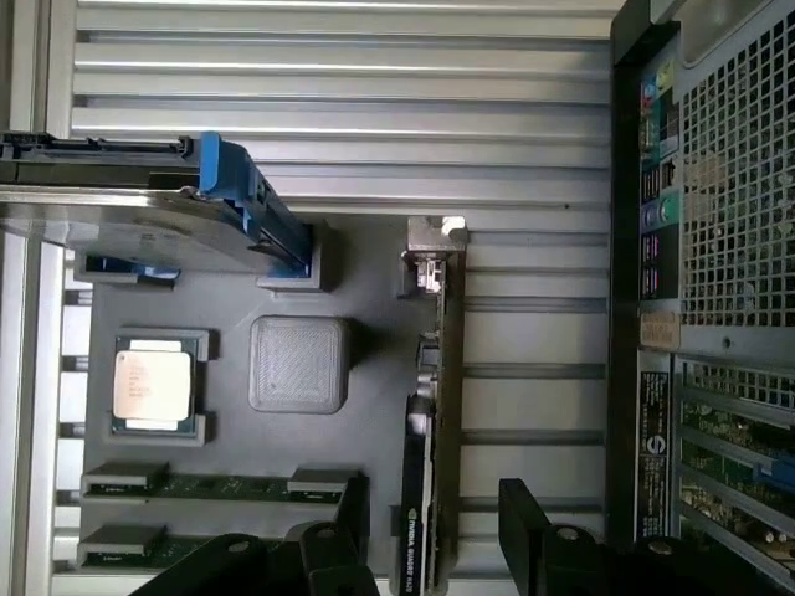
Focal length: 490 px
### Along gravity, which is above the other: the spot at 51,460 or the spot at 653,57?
spot at 653,57

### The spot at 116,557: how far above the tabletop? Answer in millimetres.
32

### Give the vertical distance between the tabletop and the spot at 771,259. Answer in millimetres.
117

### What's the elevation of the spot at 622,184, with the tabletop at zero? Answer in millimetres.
20

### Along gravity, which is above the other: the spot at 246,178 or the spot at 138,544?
spot at 246,178

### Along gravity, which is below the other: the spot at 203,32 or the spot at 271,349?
spot at 203,32

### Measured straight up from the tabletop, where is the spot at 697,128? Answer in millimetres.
72

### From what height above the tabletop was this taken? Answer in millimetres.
291

